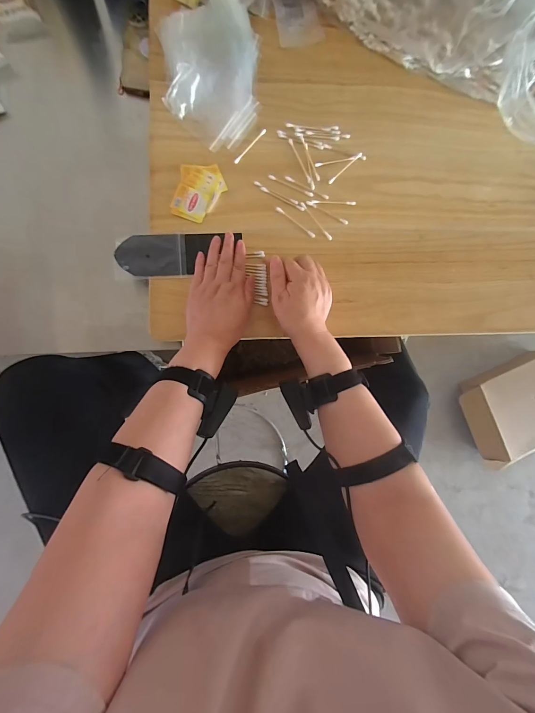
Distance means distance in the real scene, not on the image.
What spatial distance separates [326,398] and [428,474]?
842 mm

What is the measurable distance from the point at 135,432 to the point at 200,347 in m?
0.124

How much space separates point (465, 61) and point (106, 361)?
0.747 metres

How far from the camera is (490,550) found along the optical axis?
41.28 inches

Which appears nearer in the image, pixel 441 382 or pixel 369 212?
pixel 369 212

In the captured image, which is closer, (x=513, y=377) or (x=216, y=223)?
(x=216, y=223)

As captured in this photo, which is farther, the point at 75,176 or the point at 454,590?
the point at 75,176

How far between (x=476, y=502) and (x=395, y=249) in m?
0.982

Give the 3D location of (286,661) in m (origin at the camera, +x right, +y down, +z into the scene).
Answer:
(0.012, 0.206, 0.231)

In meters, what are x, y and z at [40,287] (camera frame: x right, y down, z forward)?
(-0.333, -0.106, 0.441)

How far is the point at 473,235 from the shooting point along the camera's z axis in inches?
20.35

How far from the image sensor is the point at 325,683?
216mm

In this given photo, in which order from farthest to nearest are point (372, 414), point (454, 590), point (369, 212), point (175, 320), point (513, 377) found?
point (513, 377) > point (369, 212) > point (175, 320) > point (372, 414) > point (454, 590)

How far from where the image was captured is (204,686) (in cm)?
21.0

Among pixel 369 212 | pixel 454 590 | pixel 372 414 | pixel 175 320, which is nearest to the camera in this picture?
pixel 454 590

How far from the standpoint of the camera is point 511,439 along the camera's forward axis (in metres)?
0.995

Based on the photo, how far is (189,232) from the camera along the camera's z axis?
441 millimetres

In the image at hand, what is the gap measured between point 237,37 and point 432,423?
110.2 cm

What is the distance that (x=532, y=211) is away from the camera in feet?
1.703

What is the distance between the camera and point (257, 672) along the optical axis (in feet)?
0.731

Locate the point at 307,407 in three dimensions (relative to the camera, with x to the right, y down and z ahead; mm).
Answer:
(52, 62, 419)

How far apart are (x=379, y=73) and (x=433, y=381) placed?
0.891 meters

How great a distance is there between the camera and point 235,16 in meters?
0.413
